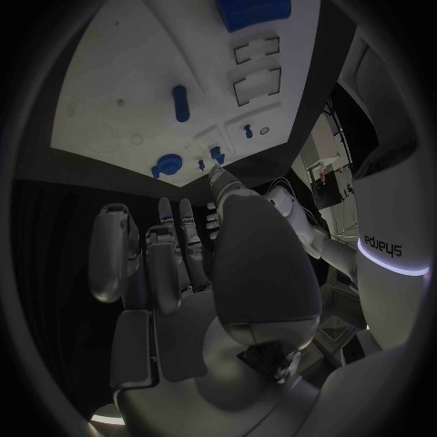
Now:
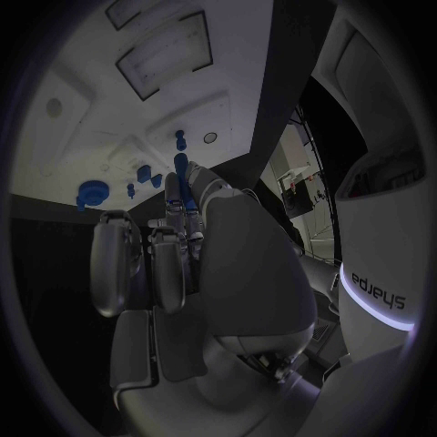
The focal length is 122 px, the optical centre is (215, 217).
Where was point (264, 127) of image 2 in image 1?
[300, 124]
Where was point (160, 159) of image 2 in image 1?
[226, 143]
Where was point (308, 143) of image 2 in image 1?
[337, 133]
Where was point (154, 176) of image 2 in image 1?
[221, 154]
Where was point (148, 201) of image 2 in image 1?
[204, 178]
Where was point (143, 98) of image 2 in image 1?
[239, 105]
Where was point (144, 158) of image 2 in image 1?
[218, 141]
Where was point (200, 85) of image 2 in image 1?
[266, 99]
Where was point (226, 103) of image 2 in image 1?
[278, 110]
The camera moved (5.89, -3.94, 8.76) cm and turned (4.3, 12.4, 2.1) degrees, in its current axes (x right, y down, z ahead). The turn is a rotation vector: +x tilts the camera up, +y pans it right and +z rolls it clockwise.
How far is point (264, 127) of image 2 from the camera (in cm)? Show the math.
Same point in image 1: (300, 124)
Lens distortion: too large to triangulate
Depth by eye ≈ 20.5 cm
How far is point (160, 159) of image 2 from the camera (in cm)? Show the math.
Same point in image 1: (226, 143)
Lens distortion: too large to triangulate
Depth by eye ≈ 18.1 cm
